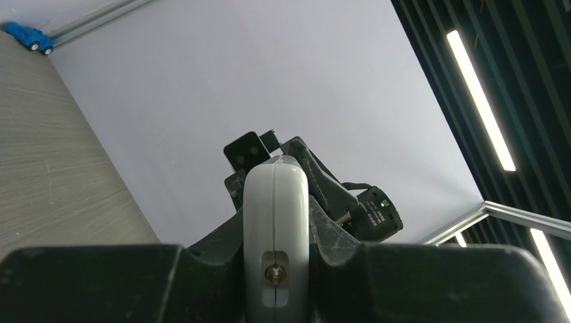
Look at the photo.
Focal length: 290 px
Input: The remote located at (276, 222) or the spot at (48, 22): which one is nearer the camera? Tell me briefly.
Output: The remote located at (276, 222), by the look of it.
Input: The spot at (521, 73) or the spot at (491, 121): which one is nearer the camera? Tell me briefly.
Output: The spot at (521, 73), by the look of it.
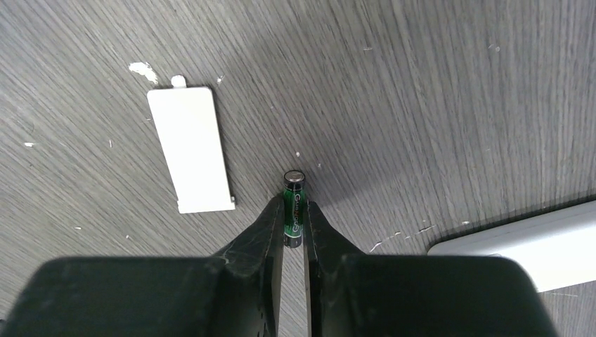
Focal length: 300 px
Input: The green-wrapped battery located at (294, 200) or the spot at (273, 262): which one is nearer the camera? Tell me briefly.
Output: The spot at (273, 262), by the look of it.
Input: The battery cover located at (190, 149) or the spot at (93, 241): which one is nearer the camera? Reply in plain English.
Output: The battery cover located at (190, 149), by the look of it.
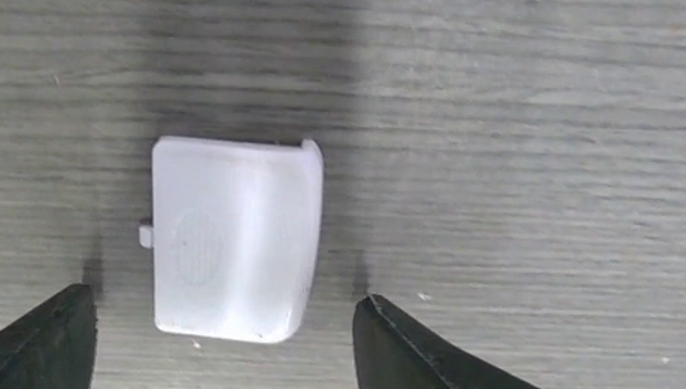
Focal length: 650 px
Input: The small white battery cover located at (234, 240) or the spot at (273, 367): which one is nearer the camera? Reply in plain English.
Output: The small white battery cover located at (234, 240), by the look of it.
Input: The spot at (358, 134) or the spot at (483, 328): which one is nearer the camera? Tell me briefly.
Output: The spot at (358, 134), by the look of it.
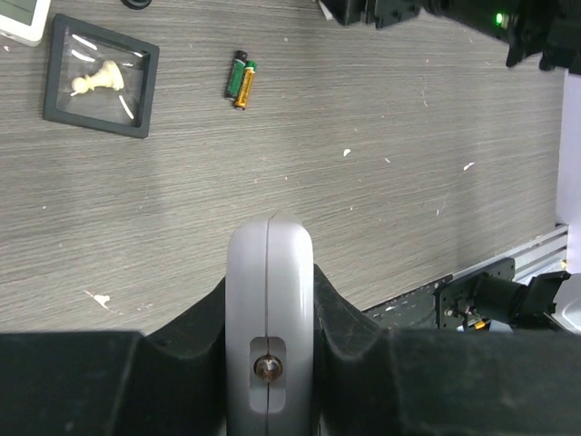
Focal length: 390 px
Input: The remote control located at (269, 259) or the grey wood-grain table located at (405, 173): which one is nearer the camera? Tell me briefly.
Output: The remote control, by the look of it.
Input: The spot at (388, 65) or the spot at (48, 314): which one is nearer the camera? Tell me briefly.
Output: The spot at (48, 314), by the look of it.
